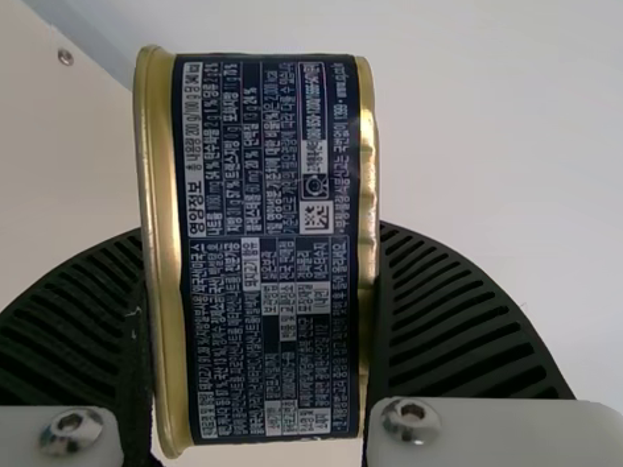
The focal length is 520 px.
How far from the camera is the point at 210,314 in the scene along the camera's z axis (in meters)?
0.106

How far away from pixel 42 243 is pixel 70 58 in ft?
0.574

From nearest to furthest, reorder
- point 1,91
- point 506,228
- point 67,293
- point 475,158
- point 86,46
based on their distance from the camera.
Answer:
point 67,293 → point 1,91 → point 86,46 → point 475,158 → point 506,228

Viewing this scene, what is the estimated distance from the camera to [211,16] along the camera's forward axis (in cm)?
45.7

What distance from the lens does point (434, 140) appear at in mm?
562

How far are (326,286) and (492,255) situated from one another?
0.671m

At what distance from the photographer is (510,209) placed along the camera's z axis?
25.41 inches

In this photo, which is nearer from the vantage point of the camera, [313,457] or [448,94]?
[448,94]

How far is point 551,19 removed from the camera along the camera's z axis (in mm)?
439

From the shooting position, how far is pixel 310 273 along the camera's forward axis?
4.19 inches

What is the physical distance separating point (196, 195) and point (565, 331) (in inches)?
36.39

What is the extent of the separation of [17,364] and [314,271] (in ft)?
0.182

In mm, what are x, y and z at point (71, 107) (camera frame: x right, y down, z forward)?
(-209, -110, 443)

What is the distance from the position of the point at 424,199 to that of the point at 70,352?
58.8cm

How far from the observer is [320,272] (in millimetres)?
106

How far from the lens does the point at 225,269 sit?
0.343 feet

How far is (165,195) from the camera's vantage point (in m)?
0.101

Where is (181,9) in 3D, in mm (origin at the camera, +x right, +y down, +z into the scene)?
(-116, -199, 453)

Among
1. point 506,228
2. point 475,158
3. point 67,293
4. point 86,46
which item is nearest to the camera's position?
point 67,293

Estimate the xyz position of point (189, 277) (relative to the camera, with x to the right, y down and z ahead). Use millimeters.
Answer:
(-25, 9, 104)

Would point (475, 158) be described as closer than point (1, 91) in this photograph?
No

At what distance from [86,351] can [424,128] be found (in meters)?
0.506

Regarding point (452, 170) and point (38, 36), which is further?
point (452, 170)
